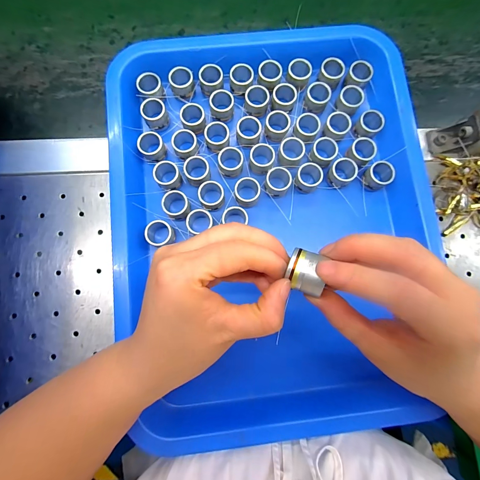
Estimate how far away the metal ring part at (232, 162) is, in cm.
28.3
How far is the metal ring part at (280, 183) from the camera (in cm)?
27.7
